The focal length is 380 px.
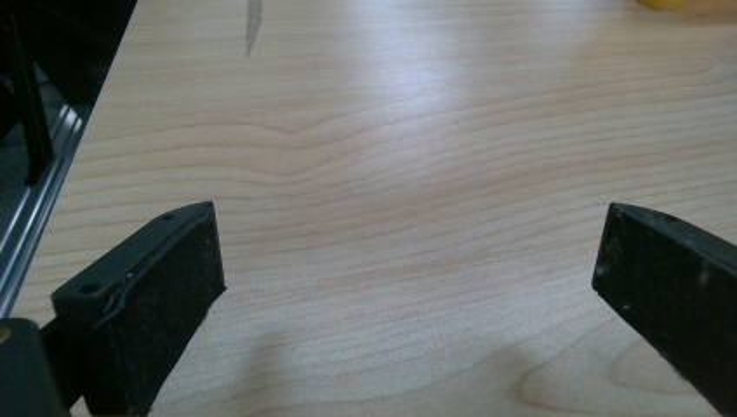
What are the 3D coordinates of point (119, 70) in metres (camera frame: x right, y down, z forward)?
(-0.123, -0.068, 0.184)

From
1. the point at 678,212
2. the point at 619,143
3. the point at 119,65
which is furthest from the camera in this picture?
the point at 119,65

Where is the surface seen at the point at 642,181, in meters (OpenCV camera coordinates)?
(0.109, -0.011, 0.150)

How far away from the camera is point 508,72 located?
0.191m

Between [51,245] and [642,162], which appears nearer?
[51,245]

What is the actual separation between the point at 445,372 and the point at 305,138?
0.105 meters

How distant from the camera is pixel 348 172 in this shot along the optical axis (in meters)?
0.149

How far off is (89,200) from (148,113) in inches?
1.92

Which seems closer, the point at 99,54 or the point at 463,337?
the point at 463,337

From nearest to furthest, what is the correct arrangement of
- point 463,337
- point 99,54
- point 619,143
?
1. point 463,337
2. point 619,143
3. point 99,54

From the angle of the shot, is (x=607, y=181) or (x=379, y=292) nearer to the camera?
(x=379, y=292)

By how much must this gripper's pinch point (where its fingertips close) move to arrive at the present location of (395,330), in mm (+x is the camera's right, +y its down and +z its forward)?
(-2, 35, 1)

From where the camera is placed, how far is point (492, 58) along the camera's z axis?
0.649 ft

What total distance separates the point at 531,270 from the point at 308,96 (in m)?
0.121

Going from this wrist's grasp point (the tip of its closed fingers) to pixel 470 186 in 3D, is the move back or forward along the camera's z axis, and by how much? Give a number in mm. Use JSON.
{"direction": "forward", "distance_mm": 34}

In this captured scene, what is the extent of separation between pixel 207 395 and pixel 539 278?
10.6 cm

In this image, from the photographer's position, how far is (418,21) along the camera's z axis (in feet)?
0.718

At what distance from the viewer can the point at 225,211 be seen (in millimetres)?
137

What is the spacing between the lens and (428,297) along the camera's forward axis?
119mm

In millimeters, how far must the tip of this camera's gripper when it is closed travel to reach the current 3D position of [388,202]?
30

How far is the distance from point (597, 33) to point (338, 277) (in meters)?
0.212

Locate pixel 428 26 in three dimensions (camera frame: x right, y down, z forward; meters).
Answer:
(0.034, -0.104, 0.216)

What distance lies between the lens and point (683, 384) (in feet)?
0.349

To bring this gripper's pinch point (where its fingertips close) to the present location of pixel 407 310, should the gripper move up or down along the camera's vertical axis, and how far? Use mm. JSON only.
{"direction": "down", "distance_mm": 29}

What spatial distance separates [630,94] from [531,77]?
48mm

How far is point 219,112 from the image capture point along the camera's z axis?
0.167 metres

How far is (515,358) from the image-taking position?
108mm
